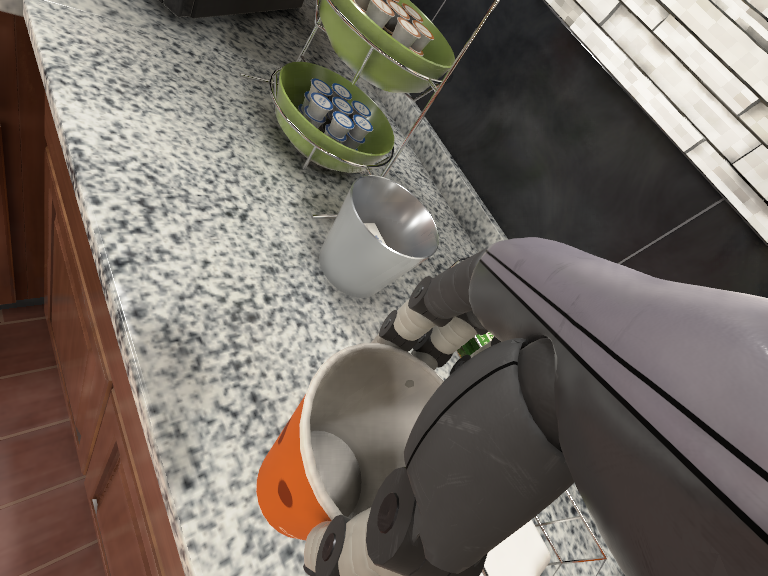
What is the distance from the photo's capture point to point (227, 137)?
0.58 m

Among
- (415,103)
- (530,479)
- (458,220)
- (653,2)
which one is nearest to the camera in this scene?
(530,479)

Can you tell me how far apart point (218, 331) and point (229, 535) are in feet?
0.60

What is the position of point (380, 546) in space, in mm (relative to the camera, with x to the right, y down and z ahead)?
(-1, 56, 89)

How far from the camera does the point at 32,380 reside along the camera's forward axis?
1048 mm

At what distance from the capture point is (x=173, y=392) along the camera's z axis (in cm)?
36.2

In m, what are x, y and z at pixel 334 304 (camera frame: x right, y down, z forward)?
(-0.064, 0.021, 0.523)

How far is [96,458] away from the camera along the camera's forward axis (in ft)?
2.35

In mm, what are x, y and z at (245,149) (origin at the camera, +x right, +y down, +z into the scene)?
(-200, -200, 589)

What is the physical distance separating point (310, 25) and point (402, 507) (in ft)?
3.59

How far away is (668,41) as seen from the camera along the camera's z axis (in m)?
0.56

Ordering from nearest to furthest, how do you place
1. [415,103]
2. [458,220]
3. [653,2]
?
[653,2]
[458,220]
[415,103]

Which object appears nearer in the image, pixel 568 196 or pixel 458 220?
pixel 568 196

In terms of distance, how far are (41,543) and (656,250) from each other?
1.36 meters

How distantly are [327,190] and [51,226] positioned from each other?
0.55 m

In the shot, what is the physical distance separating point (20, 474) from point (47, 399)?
179 mm

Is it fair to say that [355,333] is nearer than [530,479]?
No

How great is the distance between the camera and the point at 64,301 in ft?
2.46

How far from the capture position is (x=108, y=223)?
413mm

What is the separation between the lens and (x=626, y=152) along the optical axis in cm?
62.4

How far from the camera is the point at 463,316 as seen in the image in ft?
0.58

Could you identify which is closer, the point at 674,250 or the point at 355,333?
the point at 355,333

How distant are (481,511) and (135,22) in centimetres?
78.8
